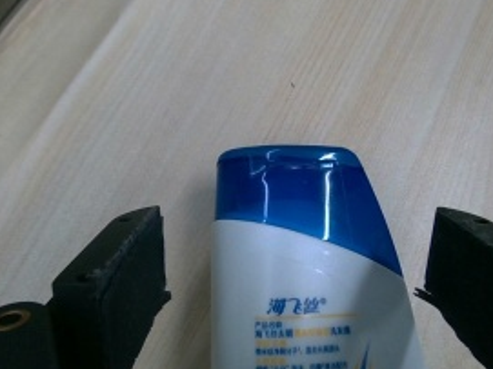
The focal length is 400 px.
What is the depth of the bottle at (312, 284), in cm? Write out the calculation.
Real size ≈ 5.1 cm
Opposite edges: (211, 284), (404, 284)
Size in the image = 404 - 211 = 193 px
Depth = focal length × real size / size in the image = 400 × 5.1 / 193 = 10.6 cm
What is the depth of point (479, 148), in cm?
15.0
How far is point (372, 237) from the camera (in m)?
0.10
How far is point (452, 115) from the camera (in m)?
0.15
